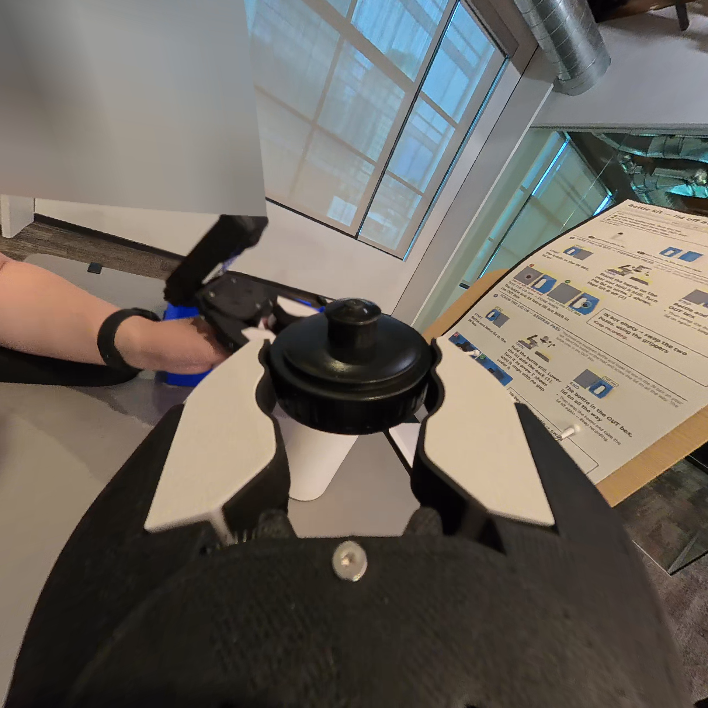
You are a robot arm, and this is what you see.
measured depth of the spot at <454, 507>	0.067 m
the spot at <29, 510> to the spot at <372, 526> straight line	0.333 m
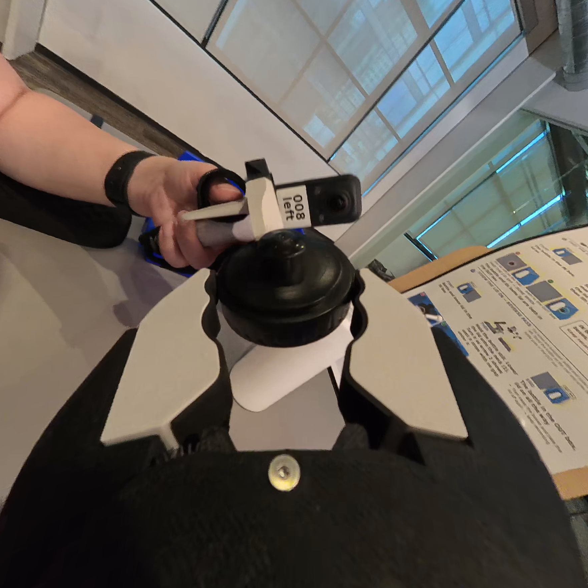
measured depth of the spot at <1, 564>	0.043 m
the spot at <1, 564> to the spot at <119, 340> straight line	0.051 m
